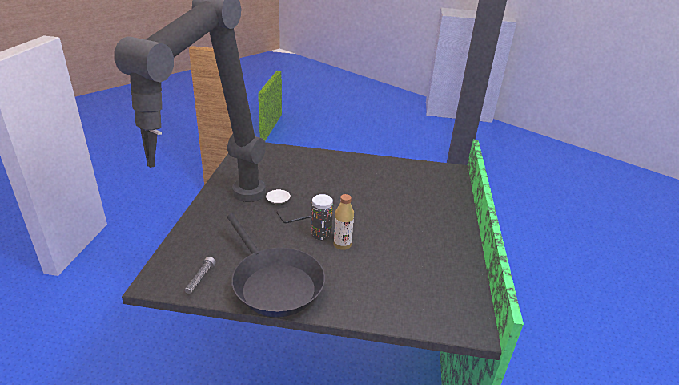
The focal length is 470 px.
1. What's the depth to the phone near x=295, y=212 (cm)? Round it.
154 cm, roughly.
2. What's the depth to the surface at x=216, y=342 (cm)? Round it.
200 cm, roughly.
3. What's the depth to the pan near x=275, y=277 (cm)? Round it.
129 cm, roughly.
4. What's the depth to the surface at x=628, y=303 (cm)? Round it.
233 cm, roughly.
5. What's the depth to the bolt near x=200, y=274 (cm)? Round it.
125 cm, roughly.
